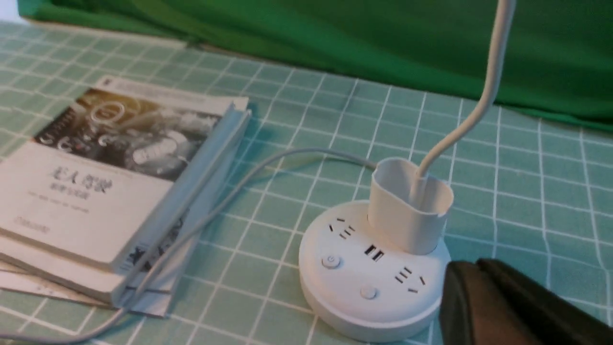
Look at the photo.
(1) Answer this for the image: the surface at <267, 268> closer to the camera than the surface at <25, 15>? Yes or no?
Solution: yes
(2) Find the real distance, not the image one, between the surface at <25, 15> and the surface at <594, 160>. Measure in millimeters.
Solution: 907mm
(3) What's the distance from my viewpoint to the surface at <16, 166> (millimeters)?
Solution: 452mm
(4) Depth of the surface at <332, 143> from the viewer (millimeters)?
Solution: 521mm
(5) How far is the surface at <134, 61> located from the surface at <58, 105> (millimeters)?
Solution: 129mm
